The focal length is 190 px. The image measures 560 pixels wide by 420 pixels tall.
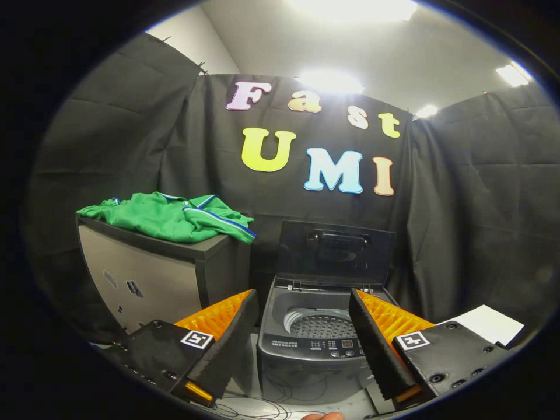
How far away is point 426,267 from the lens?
81.1cm

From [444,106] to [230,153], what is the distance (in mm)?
1579

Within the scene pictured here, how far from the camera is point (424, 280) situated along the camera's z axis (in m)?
0.789

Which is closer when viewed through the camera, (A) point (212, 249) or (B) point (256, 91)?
(A) point (212, 249)

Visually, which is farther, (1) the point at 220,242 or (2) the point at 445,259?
(2) the point at 445,259

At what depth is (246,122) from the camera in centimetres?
107.8

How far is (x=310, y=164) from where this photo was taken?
3.625 feet

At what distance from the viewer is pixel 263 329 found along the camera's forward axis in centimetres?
34.9

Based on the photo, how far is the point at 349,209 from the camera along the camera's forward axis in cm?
108.5

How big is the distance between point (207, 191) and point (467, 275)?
5.053 feet

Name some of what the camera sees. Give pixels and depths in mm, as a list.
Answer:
- open washing machine (313,343): 307 mm

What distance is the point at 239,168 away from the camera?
107.7cm

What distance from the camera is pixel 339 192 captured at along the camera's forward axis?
1087mm

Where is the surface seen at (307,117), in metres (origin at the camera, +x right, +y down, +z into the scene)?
(0.153, -0.697, 1.109)

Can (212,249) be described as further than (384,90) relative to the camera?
No

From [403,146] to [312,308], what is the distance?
1.360m

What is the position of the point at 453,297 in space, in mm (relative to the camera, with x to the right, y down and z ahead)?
(904, 538, 589)

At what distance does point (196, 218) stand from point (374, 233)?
47.8 centimetres
